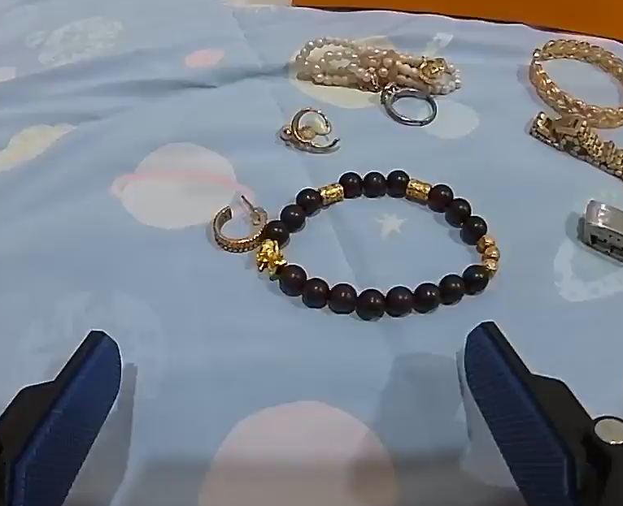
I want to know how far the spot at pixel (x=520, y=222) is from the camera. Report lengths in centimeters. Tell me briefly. The spot at pixel (x=520, y=222) sits 15.7 centimetres from the camera.
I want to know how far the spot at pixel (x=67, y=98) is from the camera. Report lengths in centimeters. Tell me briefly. The spot at pixel (x=67, y=98) sits 20.7 centimetres from the camera.
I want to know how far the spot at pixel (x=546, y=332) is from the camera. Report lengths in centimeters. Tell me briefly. The spot at pixel (x=546, y=332) sits 13.3 centimetres from the camera.
